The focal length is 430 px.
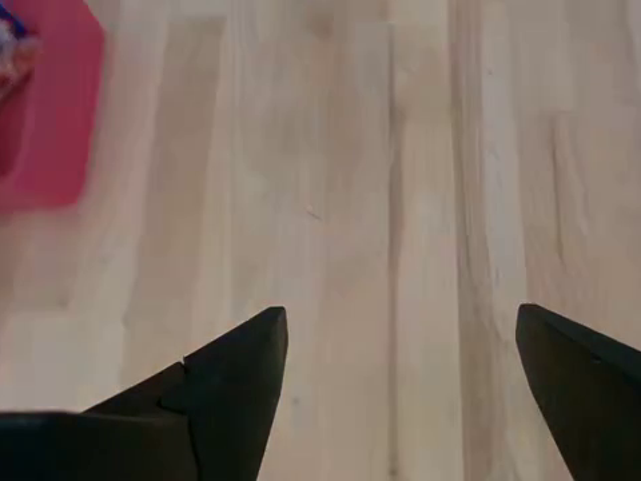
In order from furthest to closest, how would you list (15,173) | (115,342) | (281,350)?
(115,342)
(15,173)
(281,350)

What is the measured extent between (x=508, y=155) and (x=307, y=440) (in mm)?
243

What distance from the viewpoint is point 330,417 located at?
0.281 meters

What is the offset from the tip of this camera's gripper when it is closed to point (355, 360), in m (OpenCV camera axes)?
(0.004, 0.060, 0.180)

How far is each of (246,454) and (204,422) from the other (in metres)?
0.021

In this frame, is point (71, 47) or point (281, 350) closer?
point (281, 350)

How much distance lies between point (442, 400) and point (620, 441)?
0.725 feet

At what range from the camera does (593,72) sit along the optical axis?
313 mm

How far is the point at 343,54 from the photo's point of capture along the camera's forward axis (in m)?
0.350

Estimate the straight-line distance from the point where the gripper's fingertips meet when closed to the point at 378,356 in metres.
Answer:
0.188

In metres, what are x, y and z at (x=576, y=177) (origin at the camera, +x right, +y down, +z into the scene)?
(0.184, -0.046, 0.295)

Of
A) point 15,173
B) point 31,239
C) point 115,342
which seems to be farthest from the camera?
point 31,239

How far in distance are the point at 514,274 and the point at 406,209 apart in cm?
8.8

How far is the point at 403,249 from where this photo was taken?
302 millimetres

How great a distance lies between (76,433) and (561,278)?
0.992 ft

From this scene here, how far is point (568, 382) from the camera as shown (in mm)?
80

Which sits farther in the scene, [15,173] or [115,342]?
[115,342]

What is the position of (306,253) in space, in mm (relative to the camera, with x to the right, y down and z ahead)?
(-9, 9, 312)

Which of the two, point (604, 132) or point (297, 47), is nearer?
point (604, 132)

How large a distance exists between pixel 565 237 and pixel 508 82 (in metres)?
0.128

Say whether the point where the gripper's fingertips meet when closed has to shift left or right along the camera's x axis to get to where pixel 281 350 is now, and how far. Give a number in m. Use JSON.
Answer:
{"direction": "left", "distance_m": 0.029}

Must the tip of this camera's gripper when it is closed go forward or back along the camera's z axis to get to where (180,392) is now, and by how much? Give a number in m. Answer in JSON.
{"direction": "back", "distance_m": 0.042}

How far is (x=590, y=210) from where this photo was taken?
0.288m

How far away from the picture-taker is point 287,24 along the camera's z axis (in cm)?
36.5

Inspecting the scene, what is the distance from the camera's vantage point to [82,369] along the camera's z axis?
1.036 ft

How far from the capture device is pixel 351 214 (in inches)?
12.37

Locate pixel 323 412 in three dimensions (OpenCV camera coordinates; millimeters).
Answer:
(3, 113, 283)
